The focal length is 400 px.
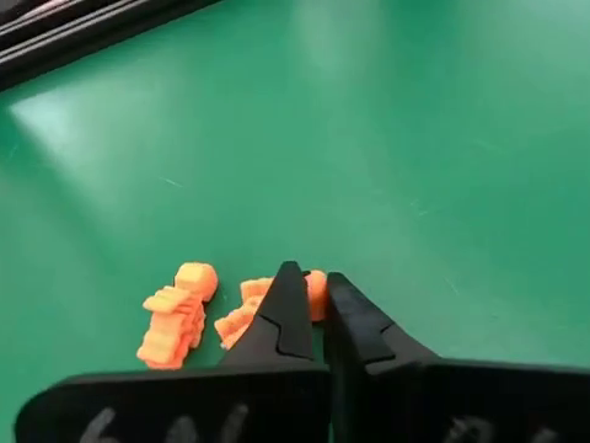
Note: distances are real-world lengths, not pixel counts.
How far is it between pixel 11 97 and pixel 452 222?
0.880 ft

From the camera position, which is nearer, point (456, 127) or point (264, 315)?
point (264, 315)

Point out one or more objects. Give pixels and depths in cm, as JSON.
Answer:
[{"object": "green mat", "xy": [433, 148], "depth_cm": 13.6}]

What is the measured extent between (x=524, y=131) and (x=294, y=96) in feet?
0.285

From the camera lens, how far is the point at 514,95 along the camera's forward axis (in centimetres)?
14.2

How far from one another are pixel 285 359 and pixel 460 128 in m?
0.110

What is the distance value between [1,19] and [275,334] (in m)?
0.342

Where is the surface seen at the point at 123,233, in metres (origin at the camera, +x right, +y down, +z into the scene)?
(-0.066, 0.005, 0.151)

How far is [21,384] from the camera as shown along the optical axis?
0.406ft

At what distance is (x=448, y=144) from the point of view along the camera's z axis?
0.136 meters

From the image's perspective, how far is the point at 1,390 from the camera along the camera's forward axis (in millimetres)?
124

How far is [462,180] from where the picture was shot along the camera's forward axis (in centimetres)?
12.7

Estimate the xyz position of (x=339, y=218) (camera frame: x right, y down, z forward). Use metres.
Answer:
(0.014, -0.001, 0.131)

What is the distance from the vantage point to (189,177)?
15.8 cm

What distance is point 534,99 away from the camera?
0.460ft

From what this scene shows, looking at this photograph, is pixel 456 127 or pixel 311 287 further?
pixel 456 127

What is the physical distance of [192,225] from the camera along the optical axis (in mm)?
144

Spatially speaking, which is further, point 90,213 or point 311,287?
point 90,213
